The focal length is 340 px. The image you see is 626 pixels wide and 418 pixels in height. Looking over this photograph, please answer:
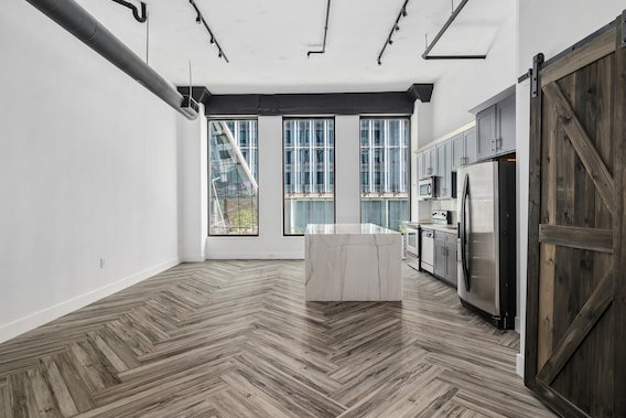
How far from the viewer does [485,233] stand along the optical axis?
3.68 m

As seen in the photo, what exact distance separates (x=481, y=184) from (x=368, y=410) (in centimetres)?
271

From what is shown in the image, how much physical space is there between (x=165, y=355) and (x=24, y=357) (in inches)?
45.4

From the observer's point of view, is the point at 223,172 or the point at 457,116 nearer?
the point at 457,116

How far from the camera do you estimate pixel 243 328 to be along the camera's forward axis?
11.2 feet

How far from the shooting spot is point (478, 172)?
379cm

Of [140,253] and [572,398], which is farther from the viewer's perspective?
[140,253]

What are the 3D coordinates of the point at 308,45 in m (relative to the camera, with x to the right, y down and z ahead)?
(-0.08, -2.55, 5.26)

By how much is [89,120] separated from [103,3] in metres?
1.42

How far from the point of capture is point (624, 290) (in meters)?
1.64

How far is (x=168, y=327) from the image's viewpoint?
347cm

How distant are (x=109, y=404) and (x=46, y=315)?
7.02 ft

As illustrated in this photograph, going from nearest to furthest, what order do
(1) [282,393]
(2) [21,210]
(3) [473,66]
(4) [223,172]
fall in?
1. (1) [282,393]
2. (2) [21,210]
3. (3) [473,66]
4. (4) [223,172]

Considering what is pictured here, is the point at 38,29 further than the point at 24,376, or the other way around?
the point at 38,29

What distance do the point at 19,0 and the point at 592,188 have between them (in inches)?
198

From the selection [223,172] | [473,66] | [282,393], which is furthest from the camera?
[223,172]

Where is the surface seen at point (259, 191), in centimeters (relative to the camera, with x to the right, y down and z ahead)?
(-122, -40, 770)

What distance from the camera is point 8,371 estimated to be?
254cm

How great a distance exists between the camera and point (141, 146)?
5709 millimetres

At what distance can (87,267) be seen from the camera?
427cm

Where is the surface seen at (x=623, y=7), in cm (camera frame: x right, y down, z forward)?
(155, -101, 170)

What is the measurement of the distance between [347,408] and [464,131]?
4.56 m

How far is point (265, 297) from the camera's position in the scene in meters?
4.55
